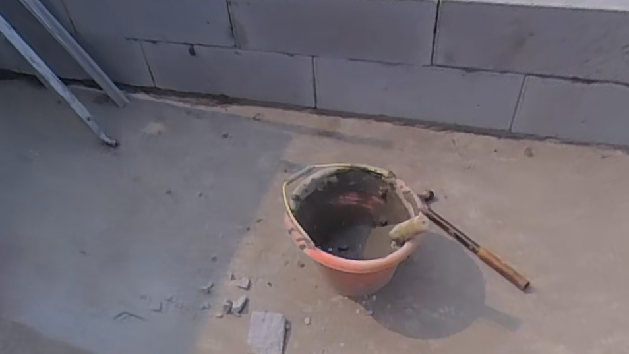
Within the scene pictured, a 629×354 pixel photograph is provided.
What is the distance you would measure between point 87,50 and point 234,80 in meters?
0.54

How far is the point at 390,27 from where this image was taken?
137.4 cm

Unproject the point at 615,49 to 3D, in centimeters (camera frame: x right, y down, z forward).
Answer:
(74.9, -31.8, 125.9)

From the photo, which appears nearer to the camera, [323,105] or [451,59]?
[451,59]

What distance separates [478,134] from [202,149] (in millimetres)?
852

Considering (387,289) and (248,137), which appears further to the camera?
(248,137)

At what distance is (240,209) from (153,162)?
36.4 centimetres

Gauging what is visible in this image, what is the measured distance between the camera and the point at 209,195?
1.41 metres

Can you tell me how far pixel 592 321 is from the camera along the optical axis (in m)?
1.09

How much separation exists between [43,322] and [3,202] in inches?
19.68

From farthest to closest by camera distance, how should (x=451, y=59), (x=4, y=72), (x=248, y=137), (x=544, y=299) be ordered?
1. (x=4, y=72)
2. (x=248, y=137)
3. (x=451, y=59)
4. (x=544, y=299)

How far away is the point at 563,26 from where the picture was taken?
126.4 centimetres

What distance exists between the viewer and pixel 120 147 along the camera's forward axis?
1.63 meters

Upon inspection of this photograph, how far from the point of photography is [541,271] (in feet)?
3.88

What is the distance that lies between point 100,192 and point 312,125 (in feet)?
2.27

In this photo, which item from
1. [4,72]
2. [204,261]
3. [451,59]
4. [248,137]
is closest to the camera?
[204,261]

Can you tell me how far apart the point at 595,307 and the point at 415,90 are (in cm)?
73.9

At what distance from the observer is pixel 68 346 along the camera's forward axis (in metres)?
1.11

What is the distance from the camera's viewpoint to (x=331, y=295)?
1166 mm

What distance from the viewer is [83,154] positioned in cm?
160.5

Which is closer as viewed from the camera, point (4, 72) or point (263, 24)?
point (263, 24)

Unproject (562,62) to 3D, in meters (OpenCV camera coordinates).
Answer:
(0.646, -0.299, 1.317)

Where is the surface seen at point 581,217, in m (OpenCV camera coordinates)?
(0.678, 0.103, 1.286)
